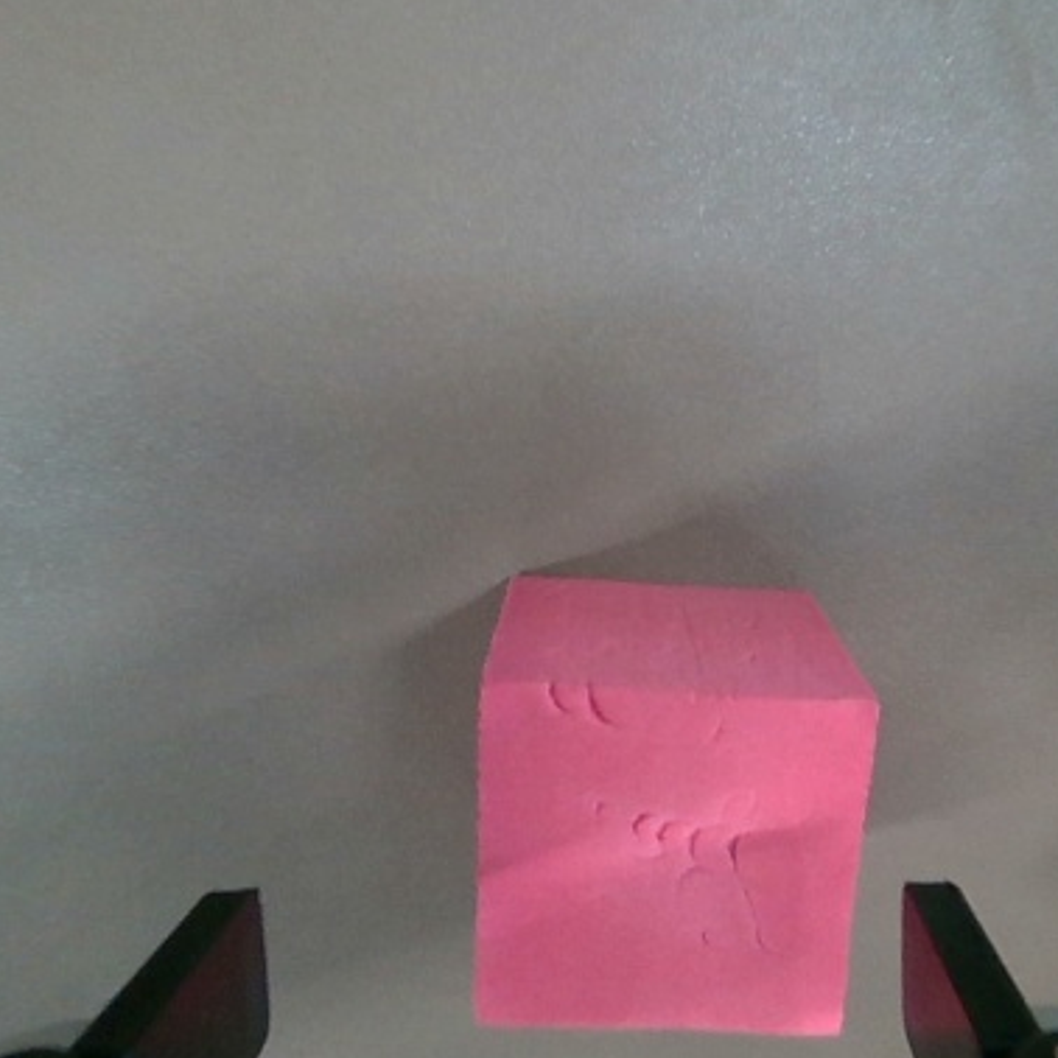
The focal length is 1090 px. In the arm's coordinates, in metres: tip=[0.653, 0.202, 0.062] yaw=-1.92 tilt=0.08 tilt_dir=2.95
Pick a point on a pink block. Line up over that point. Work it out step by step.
Pink block: pixel (678, 731)
Where the gripper would land: (586, 875)
Offset right in the image ≈ 0.015 m
Offset up in the image ≈ 0.024 m
Image right, in the arm's axes = (cos(yaw), sin(yaw)) = (cos(-1.92), sin(-1.92)) = (-0.342, -0.940)
Image up, in the arm's axes = (-sin(yaw), cos(yaw)) = (0.940, -0.342)
Move = offset right × image right + offset up × image up = 0.015 × (-0.342, -0.940) + 0.024 × (0.940, -0.342) = (0.017, -0.022) m
Goal = tip + move = (0.653, 0.202) + (0.017, -0.022) = (0.670, 0.180) m
Distance to move = √(0.017² + (-0.022)²) = 0.028 m
Already lined up (within 0.02 m)? 0.028 ≥ 0.02, so no
